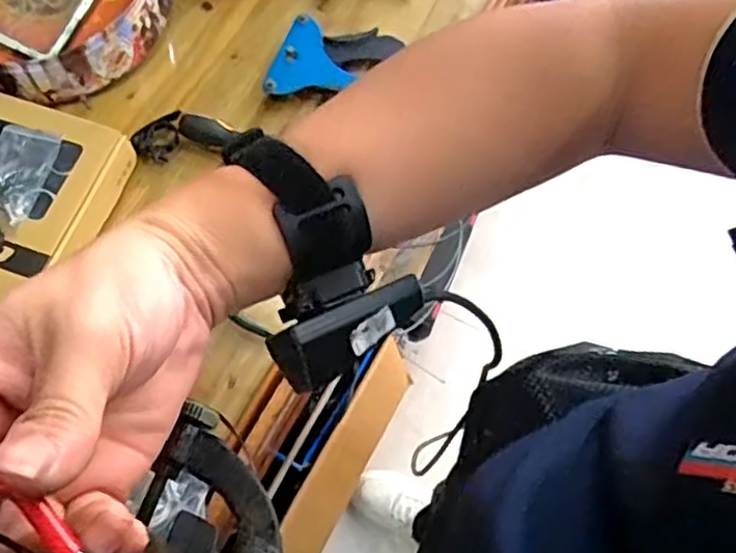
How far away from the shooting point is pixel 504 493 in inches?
15.40

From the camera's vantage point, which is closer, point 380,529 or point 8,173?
point 8,173

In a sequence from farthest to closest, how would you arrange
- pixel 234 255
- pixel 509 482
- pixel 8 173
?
pixel 8 173, pixel 509 482, pixel 234 255

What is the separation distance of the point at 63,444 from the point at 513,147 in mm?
218

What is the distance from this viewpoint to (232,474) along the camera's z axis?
1.021 feet

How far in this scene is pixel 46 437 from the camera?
0.173 metres

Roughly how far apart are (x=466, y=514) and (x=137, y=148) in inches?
22.30

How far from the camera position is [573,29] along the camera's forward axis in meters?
0.306

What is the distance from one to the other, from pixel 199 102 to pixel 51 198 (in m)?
0.227

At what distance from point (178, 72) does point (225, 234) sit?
2.131 ft

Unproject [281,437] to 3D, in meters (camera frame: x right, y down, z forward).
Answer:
(-0.083, 0.151, 0.645)

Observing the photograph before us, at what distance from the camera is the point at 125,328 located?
20.7cm

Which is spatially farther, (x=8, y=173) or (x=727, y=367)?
(x=8, y=173)

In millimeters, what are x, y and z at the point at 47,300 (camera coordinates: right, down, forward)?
(-101, 8, 206)

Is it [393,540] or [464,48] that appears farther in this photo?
[393,540]

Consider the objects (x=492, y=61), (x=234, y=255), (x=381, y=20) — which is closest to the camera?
(x=234, y=255)

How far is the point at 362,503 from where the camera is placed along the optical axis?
1.392m

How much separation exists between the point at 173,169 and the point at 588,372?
506 millimetres

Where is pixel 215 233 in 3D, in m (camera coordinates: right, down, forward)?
(-0.059, -0.016, 0.259)

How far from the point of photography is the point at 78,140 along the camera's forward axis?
71.1 cm

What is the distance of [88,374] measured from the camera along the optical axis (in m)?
0.193

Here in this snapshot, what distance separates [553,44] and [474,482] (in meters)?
0.258

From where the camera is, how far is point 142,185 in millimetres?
768
